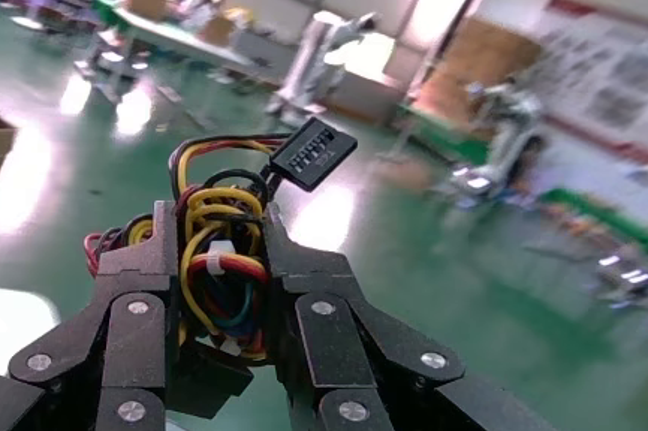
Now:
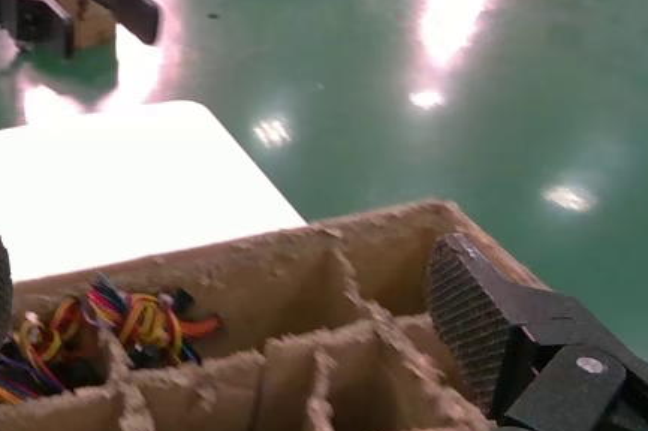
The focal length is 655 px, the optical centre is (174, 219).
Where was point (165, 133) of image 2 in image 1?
[2, 316]
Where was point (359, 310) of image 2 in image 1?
out of view
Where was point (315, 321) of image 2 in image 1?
out of view
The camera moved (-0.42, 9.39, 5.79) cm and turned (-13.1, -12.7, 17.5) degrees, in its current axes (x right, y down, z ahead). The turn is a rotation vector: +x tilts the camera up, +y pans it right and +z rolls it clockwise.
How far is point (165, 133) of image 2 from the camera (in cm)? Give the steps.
Same point in image 1: (2, 316)
Lens distortion: small
Without the rotation = (2, 316) rotated by (13.1, 12.7, -17.5) degrees = (164, 190)
Parallax in y = 190 - 133 = 57 px
Pixels from centre = 190 - 219 = -29 px
Depth = (focal length * move down - pixels from centre * move ahead) / parallax = (655 * 9.39 - (-29) * 5.79) / 57 = (6150.45 - (-167.91)) / 57 = 6318.36 / 57 = 110.8 cm
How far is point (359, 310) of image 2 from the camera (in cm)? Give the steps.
Same point in image 1: out of view, so can't triangulate
Depth by eye ~ 45.5 cm
